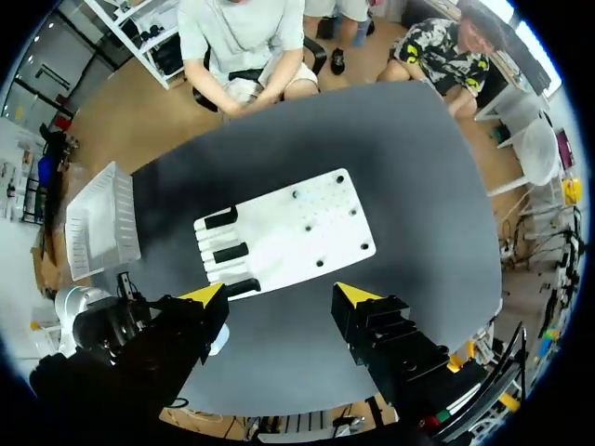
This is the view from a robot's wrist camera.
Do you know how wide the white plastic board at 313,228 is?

Roughly 16.0 cm.

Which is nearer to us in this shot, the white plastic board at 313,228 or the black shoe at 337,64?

The white plastic board.

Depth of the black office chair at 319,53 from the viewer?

Roughly 60.3 cm.

